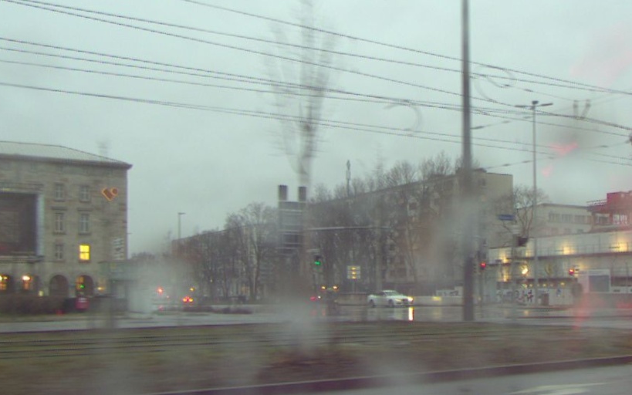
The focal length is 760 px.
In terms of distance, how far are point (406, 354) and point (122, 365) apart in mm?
4589

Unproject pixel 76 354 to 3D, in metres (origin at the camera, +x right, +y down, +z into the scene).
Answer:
(-4.06, 2.54, 12.59)

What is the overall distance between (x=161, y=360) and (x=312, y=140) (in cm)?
414

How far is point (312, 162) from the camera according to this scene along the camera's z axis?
40.8 feet

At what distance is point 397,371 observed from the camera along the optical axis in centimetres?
1080

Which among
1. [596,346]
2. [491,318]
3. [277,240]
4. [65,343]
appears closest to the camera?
[596,346]

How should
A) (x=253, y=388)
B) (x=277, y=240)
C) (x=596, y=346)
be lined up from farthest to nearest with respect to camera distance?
(x=277, y=240) → (x=596, y=346) → (x=253, y=388)

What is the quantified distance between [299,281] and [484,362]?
3139 mm

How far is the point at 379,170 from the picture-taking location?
90.4ft

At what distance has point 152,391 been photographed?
28.8 feet

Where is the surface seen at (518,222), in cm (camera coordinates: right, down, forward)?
(753, 93, 2854)

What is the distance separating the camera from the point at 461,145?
31.0 meters

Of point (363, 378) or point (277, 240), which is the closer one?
point (363, 378)

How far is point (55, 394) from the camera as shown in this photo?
333 inches

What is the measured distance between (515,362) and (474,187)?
57.2 ft

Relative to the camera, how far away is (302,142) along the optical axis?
12424 mm

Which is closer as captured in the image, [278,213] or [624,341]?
[624,341]

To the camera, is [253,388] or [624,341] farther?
[624,341]

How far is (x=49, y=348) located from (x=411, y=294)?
52801 millimetres

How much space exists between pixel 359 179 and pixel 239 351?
591 inches

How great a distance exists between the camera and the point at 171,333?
1818 centimetres

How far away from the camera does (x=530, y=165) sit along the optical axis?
28477 mm

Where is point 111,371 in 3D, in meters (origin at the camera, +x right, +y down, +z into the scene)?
(-2.81, 2.29, 10.24)
